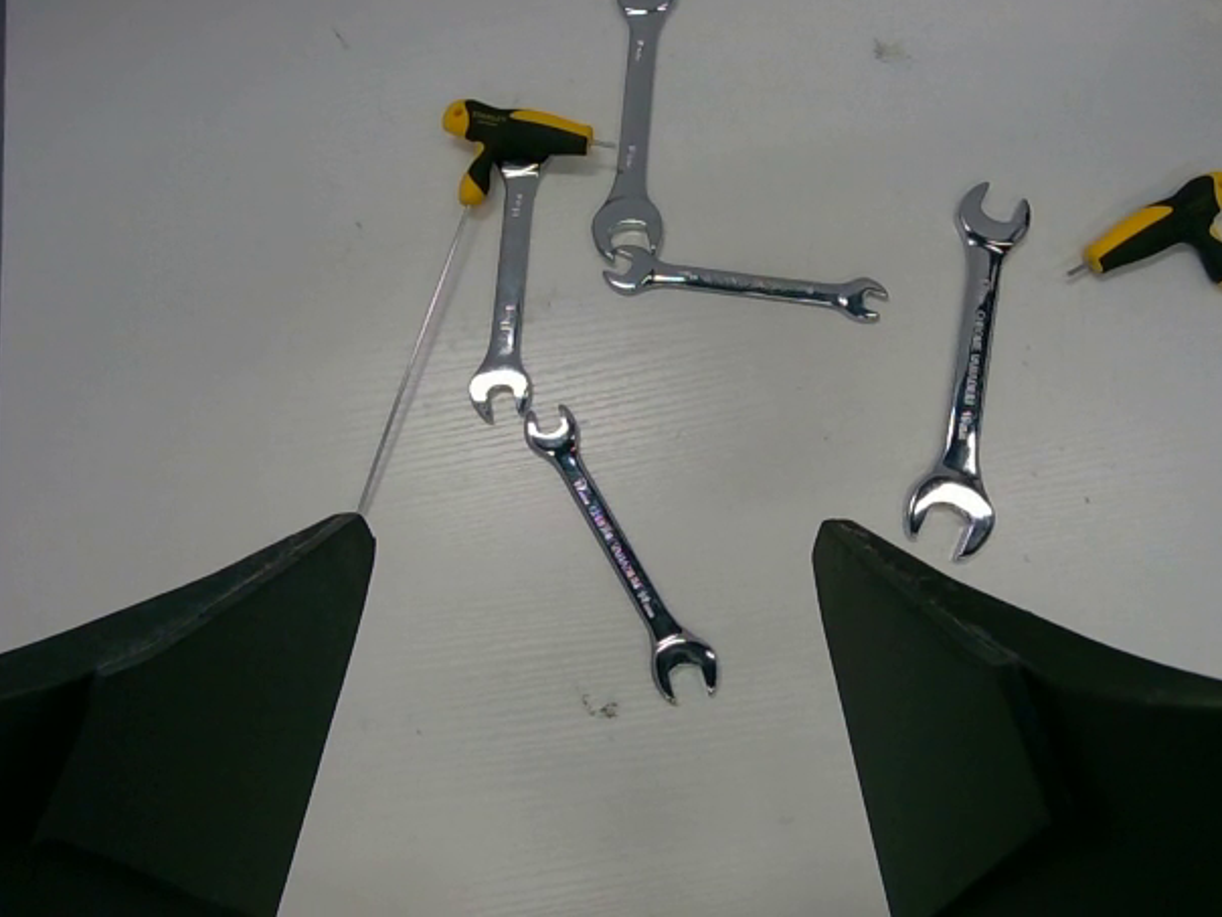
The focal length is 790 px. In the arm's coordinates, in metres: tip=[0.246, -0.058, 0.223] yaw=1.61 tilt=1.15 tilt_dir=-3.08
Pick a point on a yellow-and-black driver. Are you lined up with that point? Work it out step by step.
Yellow-and-black driver: pixel (510, 138)
Going straight down, the gripper lands at: (628, 604)
Error right in the image ≈ -0.057 m
Error up in the image ≈ 0.222 m
Image right, in the arm's axes = (cos(yaw), sin(yaw)) = (cos(1.61), sin(1.61)) = (-0.039, 0.999)
Image up, in the arm's axes = (-sin(yaw), cos(yaw)) = (-0.999, -0.039)
Move = error right × image right + error up × image up = -0.057 × (-0.039, 0.999) + 0.222 × (-0.999, -0.039) = (-0.220, -0.066) m
Goal = tip + move = (0.246, -0.058) + (-0.220, -0.066) = (0.026, -0.124) m
Length of the move = √((-0.220)² + (-0.066)²) = 0.230 m
Lined up (within 0.02 m)? 0.230 ≥ 0.02, so no
